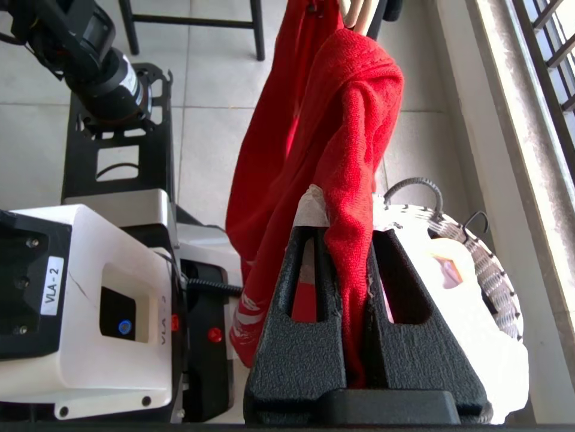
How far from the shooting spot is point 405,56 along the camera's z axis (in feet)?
4.445

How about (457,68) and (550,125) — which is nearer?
(550,125)

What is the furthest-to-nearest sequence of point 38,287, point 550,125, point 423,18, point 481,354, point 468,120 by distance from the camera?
1. point 423,18
2. point 468,120
3. point 550,125
4. point 481,354
5. point 38,287

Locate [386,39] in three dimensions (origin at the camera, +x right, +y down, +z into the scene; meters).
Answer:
(0.360, -0.643, 1.387)

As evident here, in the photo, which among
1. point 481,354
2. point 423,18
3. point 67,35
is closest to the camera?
point 67,35

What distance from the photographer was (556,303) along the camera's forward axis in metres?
0.780

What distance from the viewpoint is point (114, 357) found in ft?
1.159

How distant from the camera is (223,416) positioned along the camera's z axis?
694mm

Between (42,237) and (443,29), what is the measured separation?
138.2cm

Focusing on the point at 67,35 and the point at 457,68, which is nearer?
the point at 67,35

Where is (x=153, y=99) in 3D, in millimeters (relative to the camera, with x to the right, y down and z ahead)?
(-211, -184, 619)

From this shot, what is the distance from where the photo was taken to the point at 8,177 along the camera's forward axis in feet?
3.559

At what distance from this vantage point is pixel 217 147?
1.175 m

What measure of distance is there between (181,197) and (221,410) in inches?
23.80

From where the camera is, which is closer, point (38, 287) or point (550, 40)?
point (38, 287)

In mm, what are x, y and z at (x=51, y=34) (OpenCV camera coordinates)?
(-262, -202, 441)

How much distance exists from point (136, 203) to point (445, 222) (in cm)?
56.9

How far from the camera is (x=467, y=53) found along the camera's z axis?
3.704ft

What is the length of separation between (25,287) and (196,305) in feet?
1.629

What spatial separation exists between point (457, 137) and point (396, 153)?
211mm

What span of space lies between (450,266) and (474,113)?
59.8 cm

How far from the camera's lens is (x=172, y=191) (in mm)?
588

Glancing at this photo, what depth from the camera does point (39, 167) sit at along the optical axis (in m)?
1.103
